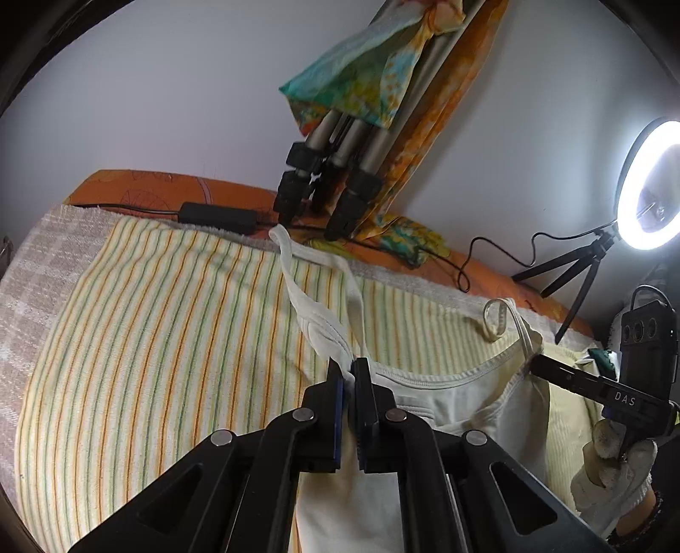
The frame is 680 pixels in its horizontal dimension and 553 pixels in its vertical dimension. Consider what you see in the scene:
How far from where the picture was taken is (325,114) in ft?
0.50

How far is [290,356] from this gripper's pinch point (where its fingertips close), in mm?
38

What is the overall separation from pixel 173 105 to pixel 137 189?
0.297 feet

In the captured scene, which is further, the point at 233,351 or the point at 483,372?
the point at 483,372

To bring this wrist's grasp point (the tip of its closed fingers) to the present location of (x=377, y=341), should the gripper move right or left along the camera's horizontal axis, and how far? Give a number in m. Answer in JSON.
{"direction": "right", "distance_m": 0.024}

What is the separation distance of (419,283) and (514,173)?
186 mm

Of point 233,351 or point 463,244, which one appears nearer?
point 233,351

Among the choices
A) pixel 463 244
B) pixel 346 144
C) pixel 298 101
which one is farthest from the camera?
pixel 463 244

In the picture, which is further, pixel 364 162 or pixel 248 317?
pixel 364 162

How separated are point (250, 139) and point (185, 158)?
7.5cm

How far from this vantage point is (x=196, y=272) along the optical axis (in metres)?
0.15

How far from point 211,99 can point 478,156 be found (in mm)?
277

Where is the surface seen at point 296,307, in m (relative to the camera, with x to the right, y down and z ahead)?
(-0.027, 0.007, 0.145)

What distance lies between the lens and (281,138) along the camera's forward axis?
0.21 meters

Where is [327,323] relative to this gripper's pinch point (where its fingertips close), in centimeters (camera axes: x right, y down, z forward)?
(-0.9, -2.0, 1.1)

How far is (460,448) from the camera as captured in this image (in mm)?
64

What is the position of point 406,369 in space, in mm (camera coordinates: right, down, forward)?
(45, 53, 180)

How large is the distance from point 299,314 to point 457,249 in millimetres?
278

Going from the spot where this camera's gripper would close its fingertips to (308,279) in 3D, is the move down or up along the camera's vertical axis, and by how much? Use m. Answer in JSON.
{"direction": "up", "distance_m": 0.047}

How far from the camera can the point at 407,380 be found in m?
0.17

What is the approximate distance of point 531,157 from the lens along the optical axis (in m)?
0.22

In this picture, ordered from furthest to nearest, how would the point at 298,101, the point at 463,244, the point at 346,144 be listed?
the point at 463,244, the point at 346,144, the point at 298,101

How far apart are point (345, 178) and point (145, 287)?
179mm

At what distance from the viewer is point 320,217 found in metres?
0.25

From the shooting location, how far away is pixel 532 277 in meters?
0.39

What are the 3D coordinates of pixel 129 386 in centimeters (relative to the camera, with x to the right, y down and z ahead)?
(-11.6, 4.9, 9.9)

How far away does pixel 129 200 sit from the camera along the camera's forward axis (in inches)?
6.80
